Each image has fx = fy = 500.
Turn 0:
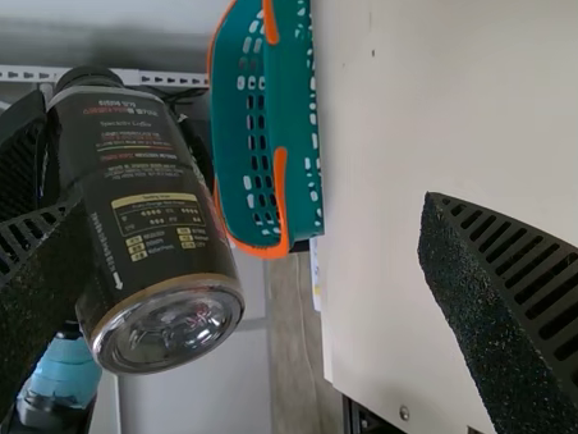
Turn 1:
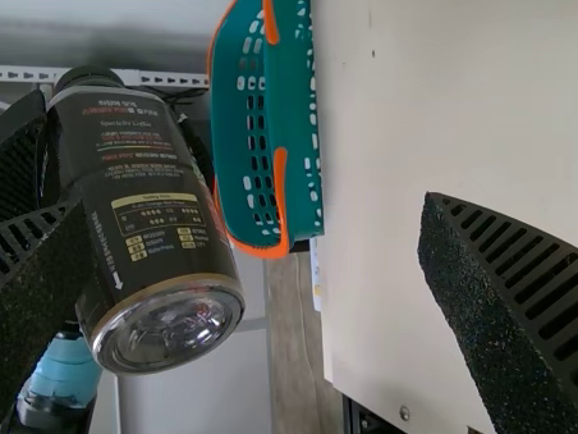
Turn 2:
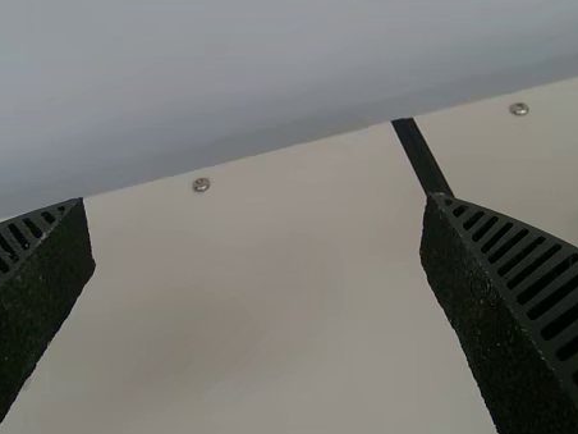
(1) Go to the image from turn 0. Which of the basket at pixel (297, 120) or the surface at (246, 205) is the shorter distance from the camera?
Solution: the basket at pixel (297, 120)
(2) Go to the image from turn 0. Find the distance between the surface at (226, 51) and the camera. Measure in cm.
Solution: ~82.1 cm
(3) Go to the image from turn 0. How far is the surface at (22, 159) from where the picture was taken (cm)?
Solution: ~23.4 cm
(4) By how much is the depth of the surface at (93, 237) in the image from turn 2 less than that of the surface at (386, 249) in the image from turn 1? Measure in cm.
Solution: 12.5 cm
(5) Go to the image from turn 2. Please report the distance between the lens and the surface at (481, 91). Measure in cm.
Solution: ~46.4 cm
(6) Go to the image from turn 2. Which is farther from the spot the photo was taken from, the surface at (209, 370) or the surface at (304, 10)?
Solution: the surface at (304, 10)
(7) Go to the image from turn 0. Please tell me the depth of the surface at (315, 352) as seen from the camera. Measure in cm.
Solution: ~251.3 cm
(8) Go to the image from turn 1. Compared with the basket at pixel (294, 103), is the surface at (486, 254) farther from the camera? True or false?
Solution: false
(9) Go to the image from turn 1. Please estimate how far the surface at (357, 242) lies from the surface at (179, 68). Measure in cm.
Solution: ~107.4 cm
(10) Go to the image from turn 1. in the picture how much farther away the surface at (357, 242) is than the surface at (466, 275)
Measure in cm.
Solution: ~46.2 cm
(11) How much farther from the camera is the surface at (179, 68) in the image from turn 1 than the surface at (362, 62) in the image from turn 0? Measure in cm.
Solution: 92.5 cm
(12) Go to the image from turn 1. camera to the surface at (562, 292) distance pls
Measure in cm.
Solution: ~8.1 cm
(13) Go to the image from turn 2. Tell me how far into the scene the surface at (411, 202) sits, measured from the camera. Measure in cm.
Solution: ~35.1 cm
